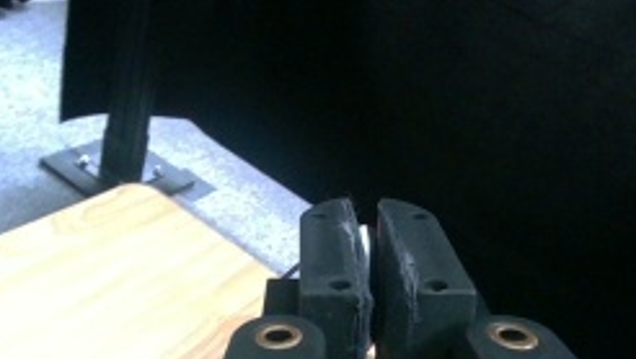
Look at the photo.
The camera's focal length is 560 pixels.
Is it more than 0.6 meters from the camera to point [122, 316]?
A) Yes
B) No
B
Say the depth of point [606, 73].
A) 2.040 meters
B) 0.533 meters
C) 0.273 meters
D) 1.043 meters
D
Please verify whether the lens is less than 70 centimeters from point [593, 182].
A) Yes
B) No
B
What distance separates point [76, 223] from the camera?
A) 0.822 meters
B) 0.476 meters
B
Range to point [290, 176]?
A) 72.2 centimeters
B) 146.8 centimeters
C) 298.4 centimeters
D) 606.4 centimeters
B
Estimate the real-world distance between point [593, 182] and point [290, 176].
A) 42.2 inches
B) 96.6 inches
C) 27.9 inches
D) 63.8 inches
C
